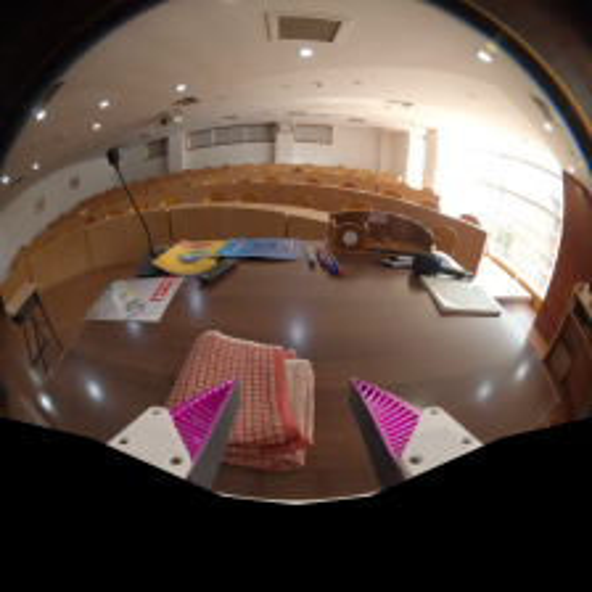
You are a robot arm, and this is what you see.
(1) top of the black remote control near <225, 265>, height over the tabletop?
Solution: About 1.8 cm
